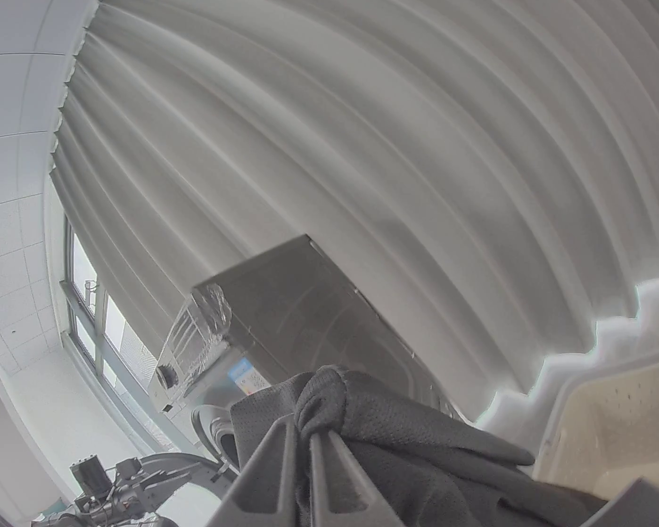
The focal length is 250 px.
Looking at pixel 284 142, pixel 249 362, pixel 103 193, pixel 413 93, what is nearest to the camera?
pixel 249 362

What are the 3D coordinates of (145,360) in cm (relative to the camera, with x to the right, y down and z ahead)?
(-178.6, 92.4, 186.3)

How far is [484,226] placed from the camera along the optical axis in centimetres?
59.0

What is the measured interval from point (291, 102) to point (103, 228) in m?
1.208

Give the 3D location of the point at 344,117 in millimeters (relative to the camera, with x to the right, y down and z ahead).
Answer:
(46, -387, 606)

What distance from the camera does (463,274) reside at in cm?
60.1

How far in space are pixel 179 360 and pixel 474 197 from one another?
75.5cm

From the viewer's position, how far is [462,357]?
67.5cm

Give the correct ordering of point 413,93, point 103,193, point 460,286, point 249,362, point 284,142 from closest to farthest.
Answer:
1. point 249,362
2. point 413,93
3. point 460,286
4. point 284,142
5. point 103,193

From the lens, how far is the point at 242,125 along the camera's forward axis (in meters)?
0.694

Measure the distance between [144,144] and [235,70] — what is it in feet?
2.140

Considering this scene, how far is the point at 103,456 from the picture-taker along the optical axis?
181.1cm

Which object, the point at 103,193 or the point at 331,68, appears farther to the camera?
the point at 103,193

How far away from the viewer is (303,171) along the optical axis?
2.299 ft

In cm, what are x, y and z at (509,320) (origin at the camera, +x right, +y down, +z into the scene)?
(52.1, 15.0, 60.9)

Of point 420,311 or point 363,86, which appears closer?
point 363,86

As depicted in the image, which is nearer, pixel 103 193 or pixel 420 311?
pixel 420 311

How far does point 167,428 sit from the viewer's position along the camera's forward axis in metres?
1.906

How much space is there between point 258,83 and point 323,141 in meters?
0.264

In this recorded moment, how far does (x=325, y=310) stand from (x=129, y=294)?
3.997ft

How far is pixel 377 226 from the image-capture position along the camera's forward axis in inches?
27.02

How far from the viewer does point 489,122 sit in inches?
19.57

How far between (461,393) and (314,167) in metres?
0.810
